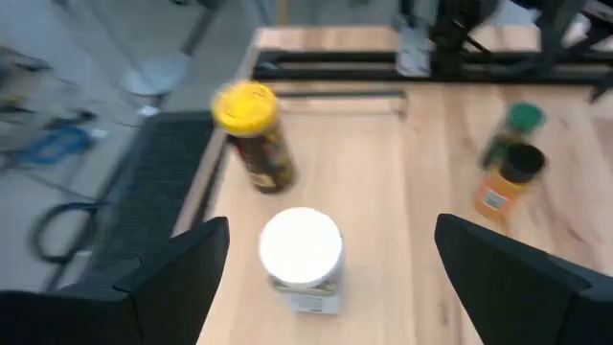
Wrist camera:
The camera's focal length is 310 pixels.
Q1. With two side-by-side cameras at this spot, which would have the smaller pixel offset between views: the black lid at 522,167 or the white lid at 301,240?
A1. the black lid

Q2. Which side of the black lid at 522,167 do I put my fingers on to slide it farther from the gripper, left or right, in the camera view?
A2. left

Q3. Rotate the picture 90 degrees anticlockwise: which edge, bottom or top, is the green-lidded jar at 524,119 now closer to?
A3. top

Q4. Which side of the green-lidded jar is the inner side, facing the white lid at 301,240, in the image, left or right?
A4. left

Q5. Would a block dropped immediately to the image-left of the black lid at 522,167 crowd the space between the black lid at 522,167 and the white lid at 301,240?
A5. yes

